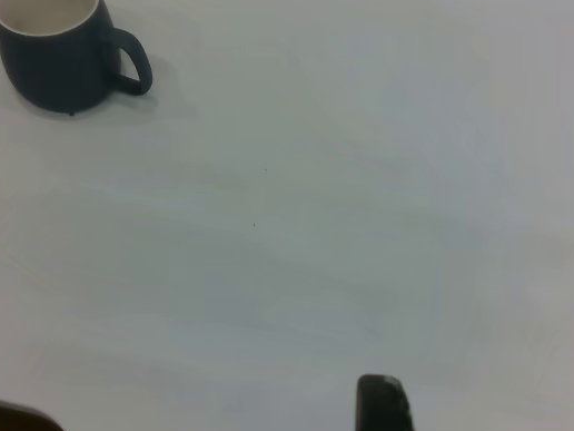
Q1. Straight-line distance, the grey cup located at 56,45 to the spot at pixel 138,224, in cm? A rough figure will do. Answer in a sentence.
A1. The distance of the grey cup located at 56,45 from the spot at pixel 138,224 is about 15 cm.

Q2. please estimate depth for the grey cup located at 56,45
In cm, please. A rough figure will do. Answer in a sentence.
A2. The distance from the camera to the grey cup located at 56,45 comes out to 50 cm.

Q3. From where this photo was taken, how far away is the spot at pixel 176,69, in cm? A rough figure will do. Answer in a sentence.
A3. The spot at pixel 176,69 appears at a camera distance of 61 cm.

